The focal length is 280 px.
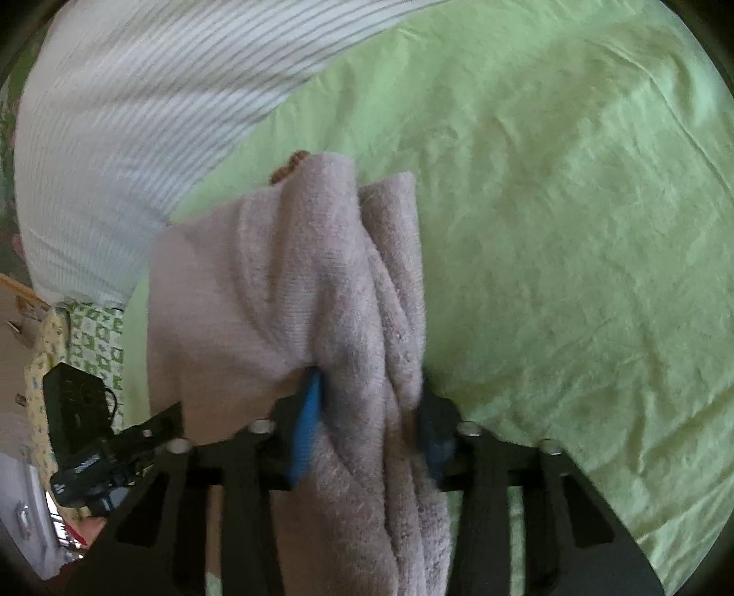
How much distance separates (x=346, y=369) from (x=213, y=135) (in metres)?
0.29

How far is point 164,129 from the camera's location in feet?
0.65

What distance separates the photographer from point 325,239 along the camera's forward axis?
116 millimetres

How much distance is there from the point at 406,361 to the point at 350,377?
0.076 feet

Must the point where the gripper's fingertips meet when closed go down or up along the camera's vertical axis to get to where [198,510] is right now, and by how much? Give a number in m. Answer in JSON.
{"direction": "down", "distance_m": 0.020}

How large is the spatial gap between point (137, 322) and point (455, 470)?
558mm

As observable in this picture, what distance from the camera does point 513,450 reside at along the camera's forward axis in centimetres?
6.7

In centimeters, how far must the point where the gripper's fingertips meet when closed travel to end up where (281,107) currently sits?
27.0

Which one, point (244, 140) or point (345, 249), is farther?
point (244, 140)

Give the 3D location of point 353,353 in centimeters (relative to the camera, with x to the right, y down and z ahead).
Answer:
(-0.4, 1.8, 10.8)

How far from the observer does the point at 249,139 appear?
244 millimetres

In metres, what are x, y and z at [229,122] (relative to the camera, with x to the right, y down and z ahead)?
(-0.140, -0.193, 0.223)

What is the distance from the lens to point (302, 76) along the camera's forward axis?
0.20 meters

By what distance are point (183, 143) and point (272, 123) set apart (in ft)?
0.34

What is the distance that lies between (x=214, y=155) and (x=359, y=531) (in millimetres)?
350

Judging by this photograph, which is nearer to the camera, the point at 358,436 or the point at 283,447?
the point at 283,447

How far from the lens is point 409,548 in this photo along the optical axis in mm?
84

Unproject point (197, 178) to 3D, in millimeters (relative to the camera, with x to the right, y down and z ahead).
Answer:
(-198, -155, 268)

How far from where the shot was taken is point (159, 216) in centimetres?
29.4

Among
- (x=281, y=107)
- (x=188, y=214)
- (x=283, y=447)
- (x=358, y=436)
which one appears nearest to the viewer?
(x=283, y=447)

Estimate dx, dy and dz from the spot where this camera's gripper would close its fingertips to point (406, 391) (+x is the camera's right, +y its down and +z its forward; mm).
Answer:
(16, -3, -21)

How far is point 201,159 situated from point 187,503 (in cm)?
32.7

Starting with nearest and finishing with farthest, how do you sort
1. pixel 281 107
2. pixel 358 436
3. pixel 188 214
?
pixel 358 436 → pixel 281 107 → pixel 188 214

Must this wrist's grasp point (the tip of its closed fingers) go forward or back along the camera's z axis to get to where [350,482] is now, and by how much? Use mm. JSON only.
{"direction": "back", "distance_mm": 31}

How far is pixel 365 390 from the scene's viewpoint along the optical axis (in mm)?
106

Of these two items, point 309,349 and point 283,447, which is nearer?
point 283,447

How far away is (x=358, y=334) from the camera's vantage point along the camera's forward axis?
4.26 inches
